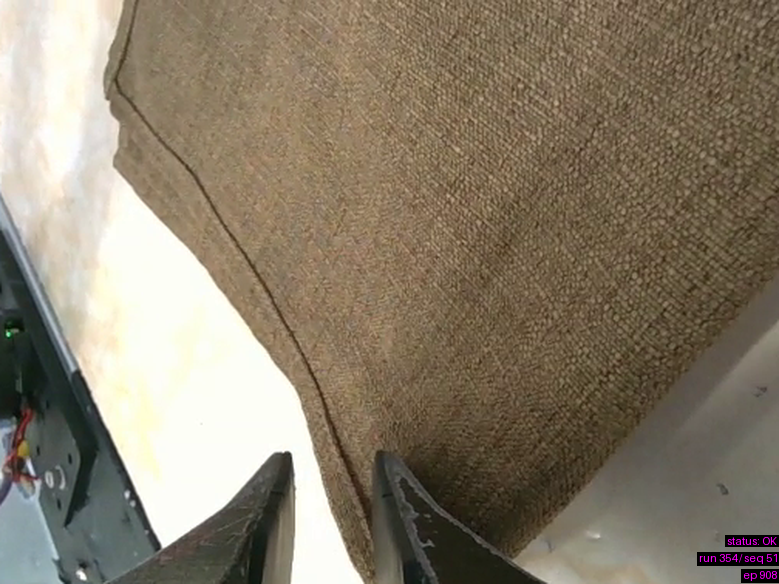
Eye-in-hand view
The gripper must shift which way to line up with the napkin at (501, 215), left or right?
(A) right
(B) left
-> A
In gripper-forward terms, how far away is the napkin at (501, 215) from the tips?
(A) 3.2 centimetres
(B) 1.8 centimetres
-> A
